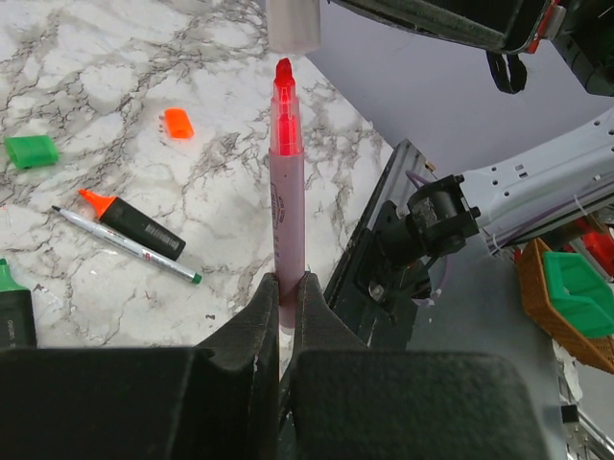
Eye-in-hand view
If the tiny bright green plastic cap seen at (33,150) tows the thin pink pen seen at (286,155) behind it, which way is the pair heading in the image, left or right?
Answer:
left
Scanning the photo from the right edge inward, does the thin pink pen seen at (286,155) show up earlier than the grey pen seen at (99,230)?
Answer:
yes
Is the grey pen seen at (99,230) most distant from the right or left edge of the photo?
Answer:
right
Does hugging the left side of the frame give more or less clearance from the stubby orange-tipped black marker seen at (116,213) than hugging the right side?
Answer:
less
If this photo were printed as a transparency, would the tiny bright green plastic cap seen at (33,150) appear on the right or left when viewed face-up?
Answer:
left
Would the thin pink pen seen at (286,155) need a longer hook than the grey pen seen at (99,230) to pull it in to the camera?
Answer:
no
